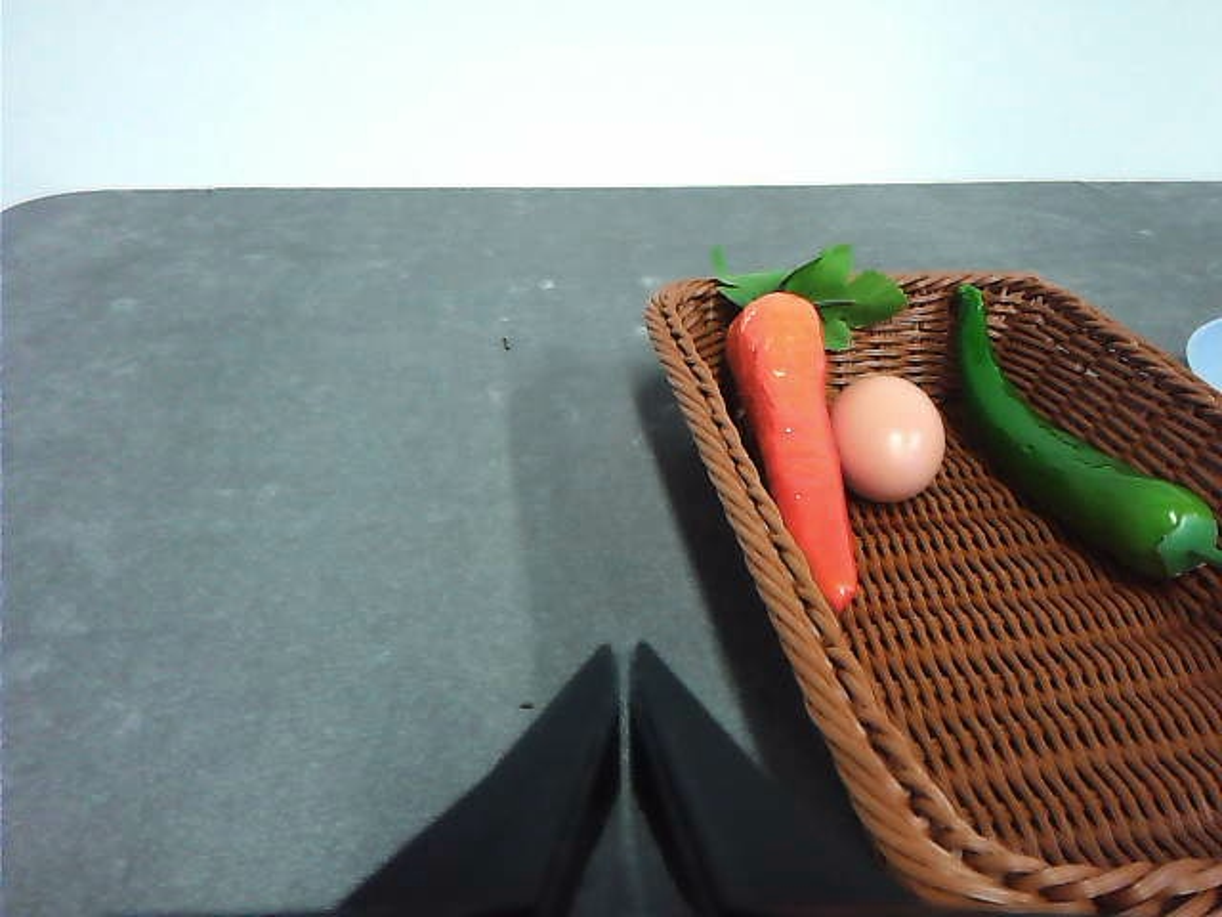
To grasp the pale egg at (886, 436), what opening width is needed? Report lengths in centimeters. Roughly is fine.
About 4 cm.
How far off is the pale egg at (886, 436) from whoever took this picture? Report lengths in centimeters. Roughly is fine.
About 32 cm.
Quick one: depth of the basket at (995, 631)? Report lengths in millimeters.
About 285 mm.
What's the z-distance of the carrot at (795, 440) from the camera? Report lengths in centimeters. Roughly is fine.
About 31 cm.
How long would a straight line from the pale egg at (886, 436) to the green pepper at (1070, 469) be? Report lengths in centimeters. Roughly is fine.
About 7 cm.
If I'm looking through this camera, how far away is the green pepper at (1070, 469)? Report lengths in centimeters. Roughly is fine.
About 32 cm.
